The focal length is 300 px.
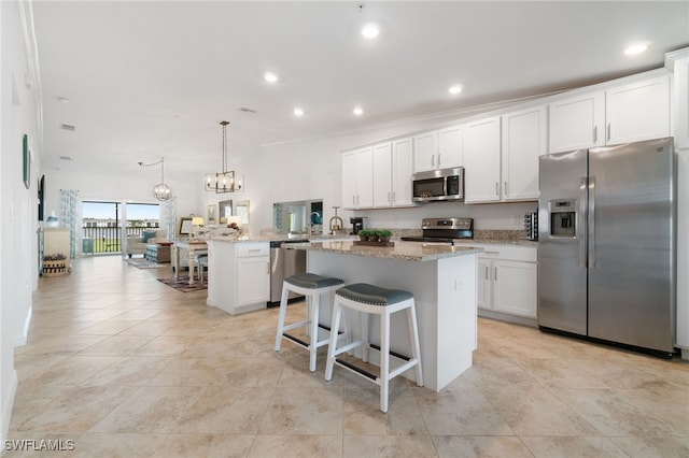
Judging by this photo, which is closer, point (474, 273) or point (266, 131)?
point (474, 273)

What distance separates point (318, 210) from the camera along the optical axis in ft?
19.5

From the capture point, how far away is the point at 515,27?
2471mm

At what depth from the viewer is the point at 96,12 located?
7.75 ft

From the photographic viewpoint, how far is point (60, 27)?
2.55 m

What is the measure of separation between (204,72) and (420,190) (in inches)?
118

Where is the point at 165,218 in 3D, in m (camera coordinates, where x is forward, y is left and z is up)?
(10.75, 6.35, 0.36)

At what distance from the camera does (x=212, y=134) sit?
5930 mm

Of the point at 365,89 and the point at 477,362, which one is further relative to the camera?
the point at 365,89

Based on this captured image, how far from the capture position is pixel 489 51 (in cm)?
282

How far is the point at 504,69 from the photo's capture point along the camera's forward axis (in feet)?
10.3

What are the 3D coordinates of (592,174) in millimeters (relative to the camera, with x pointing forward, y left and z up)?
(2738, -2240, 491)

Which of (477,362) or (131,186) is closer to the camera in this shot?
(477,362)

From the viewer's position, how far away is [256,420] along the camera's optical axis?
5.48 feet

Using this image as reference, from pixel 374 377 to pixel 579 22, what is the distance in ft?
10.1

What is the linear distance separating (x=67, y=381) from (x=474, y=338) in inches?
115

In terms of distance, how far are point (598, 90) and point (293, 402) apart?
12.7 feet

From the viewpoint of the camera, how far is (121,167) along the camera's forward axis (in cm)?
888

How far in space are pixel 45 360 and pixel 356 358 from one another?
2.43m

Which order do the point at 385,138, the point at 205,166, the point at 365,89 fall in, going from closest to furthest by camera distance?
the point at 365,89 < the point at 385,138 < the point at 205,166

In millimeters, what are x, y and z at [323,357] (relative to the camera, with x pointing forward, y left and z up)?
(2465, 171, -1045)

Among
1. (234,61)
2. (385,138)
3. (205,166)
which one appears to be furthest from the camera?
(205,166)

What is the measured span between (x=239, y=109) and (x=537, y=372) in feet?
15.4
